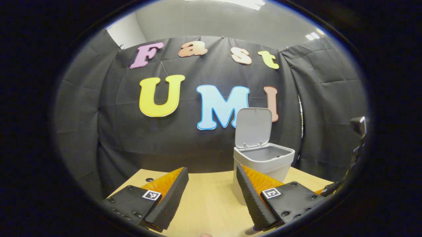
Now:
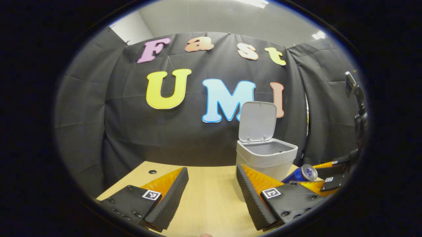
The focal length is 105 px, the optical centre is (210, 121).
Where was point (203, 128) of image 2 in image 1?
[198, 135]
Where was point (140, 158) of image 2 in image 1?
[136, 166]
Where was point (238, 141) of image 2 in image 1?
[235, 148]
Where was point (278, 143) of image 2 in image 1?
[275, 147]
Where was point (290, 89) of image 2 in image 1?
[284, 92]
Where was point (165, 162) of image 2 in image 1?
[162, 169]
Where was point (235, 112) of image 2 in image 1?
[230, 118]
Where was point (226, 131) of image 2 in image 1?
[222, 138]
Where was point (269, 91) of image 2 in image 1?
[263, 95]
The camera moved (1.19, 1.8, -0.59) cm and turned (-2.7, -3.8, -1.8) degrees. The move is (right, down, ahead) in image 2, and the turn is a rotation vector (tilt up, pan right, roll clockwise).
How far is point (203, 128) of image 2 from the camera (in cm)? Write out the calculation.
Same point in image 1: (198, 135)
Lens distortion: small
With the camera's turn undone = (198, 135) rotated by (2.7, 3.8, 1.8) degrees = (205, 130)
Disparity in x = 205 − 203 = 2 px, too small to triangulate
Estimated depth ≈ 72.3 cm
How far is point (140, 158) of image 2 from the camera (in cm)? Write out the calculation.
Same point in image 1: (136, 166)
Lens distortion: too large to triangulate
Estimated depth ≈ 68.2 cm
